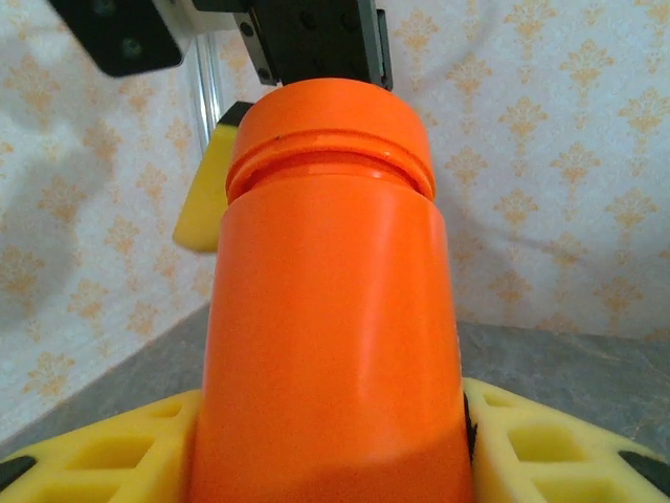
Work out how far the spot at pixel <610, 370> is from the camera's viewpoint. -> 46.9 centimetres
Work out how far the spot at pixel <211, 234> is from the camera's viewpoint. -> 13.8 centimetres
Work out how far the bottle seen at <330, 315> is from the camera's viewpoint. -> 6.6 centimetres
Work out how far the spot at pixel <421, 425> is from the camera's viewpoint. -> 6.3 centimetres
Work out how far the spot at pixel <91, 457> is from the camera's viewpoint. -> 6.4 centimetres
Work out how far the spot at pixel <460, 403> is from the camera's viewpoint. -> 7.3 centimetres
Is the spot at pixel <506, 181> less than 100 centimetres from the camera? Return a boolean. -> True
